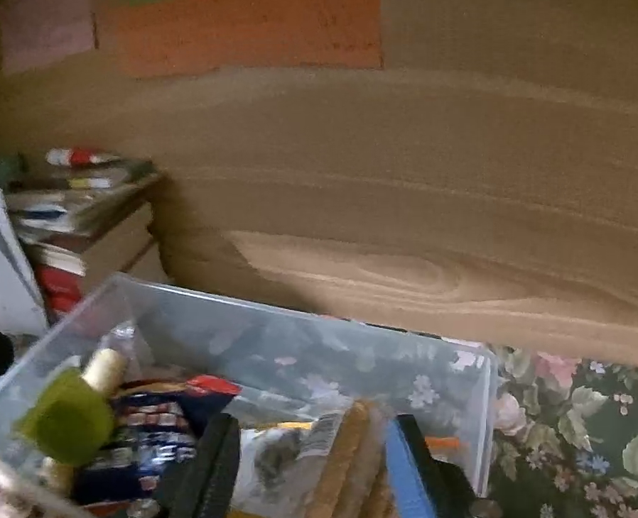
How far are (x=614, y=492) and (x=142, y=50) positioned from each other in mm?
461

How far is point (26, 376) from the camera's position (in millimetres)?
211

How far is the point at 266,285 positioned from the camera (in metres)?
0.381

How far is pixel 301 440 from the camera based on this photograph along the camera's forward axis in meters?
0.220

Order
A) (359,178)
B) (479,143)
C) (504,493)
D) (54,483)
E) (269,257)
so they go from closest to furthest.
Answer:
1. (54,483)
2. (504,493)
3. (479,143)
4. (359,178)
5. (269,257)

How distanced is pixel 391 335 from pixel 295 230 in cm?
14.1

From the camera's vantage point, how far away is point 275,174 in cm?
32.6

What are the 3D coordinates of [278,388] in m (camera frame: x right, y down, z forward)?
(-0.028, 0.088, 0.291)

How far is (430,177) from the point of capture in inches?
11.31

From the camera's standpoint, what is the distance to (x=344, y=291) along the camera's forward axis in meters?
0.358

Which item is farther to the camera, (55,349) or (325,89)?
(325,89)

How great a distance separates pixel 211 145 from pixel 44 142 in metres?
0.209

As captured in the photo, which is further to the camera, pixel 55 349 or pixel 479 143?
pixel 479 143

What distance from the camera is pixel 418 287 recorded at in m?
0.332

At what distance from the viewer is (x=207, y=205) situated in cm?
36.1

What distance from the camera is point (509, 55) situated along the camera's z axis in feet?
0.750

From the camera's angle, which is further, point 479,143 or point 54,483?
point 479,143

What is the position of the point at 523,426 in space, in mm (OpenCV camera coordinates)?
(138, 108, 256)

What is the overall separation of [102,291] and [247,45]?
0.642ft

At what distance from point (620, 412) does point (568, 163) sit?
0.181 m

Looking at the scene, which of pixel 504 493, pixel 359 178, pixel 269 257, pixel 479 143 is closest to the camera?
pixel 504 493

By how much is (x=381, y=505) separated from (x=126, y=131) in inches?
13.57

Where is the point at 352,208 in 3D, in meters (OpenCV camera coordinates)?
(0.024, -0.037, 0.320)
